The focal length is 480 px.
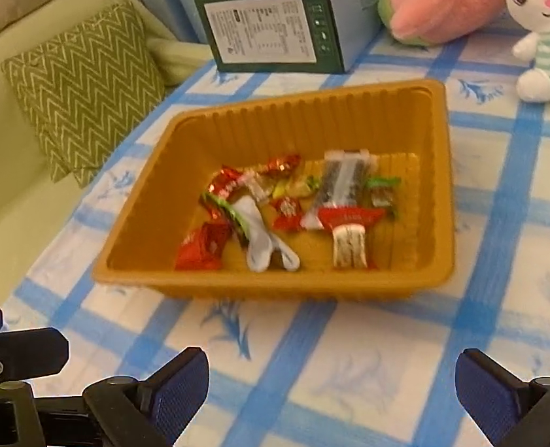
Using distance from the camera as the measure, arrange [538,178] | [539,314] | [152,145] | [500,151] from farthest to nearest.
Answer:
[152,145] → [500,151] → [538,178] → [539,314]

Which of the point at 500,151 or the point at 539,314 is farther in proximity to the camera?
the point at 500,151

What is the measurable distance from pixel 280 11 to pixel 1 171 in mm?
1039

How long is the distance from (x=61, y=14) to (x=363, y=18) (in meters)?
1.028

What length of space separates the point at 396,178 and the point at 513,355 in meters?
0.183

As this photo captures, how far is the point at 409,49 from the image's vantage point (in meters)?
0.587

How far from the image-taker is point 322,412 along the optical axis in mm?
305

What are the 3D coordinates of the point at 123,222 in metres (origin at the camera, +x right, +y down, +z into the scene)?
(-0.128, -0.001, 0.402)

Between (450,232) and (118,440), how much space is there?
0.260 meters

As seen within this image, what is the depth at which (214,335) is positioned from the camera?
375mm

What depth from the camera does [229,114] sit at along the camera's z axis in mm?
472

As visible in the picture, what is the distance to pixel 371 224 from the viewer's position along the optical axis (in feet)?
1.171

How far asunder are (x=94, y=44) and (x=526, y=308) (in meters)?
1.233

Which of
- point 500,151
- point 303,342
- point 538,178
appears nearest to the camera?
point 303,342

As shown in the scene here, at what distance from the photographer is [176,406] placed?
0.104 m

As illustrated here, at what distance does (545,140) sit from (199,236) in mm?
327

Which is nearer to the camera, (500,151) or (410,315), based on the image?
(410,315)

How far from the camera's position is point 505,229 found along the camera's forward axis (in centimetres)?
35.5

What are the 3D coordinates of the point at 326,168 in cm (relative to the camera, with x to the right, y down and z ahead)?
(4.5, -4.9, 43.2)

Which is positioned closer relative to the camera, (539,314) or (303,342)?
(539,314)

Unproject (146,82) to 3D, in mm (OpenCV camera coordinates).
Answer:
(-362, -392, 1296)

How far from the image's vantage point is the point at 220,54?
0.659 m

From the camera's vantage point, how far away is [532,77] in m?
0.419
